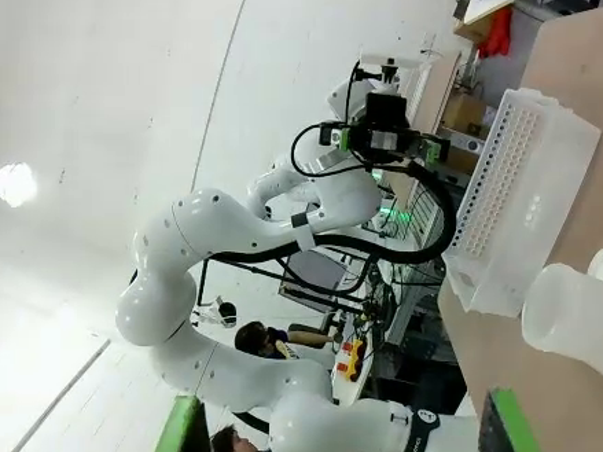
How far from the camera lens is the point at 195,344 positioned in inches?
32.13

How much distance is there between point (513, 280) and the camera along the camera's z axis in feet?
1.911

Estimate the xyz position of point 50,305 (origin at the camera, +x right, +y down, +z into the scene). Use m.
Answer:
(-2.049, 0.606, 3.629)

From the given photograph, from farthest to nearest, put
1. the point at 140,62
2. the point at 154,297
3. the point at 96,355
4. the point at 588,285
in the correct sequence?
1. the point at 140,62
2. the point at 96,355
3. the point at 154,297
4. the point at 588,285

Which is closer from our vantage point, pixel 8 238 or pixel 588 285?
pixel 588 285

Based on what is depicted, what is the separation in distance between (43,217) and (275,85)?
245.4 cm

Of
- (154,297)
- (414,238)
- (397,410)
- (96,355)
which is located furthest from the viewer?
(96,355)

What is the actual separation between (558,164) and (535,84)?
0.313m

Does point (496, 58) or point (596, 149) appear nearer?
point (596, 149)

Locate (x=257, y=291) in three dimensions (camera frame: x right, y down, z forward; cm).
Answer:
(-34.5, 51.0, 381.7)

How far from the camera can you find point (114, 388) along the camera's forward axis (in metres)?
3.273

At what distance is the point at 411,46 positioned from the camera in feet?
13.202

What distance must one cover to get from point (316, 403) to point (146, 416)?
8.980 feet

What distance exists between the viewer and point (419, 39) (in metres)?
4.009

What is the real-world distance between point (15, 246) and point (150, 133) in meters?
1.633

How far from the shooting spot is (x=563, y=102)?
2.110 feet

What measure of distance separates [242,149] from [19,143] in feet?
6.861

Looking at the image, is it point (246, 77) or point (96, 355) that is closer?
point (96, 355)

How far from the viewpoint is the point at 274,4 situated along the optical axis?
12.657 ft

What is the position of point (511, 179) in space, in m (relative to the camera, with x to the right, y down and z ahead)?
(0.324, -0.077, 0.718)

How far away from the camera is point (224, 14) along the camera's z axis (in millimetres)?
3852

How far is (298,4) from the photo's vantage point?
3863 mm

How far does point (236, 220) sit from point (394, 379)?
6.204 feet
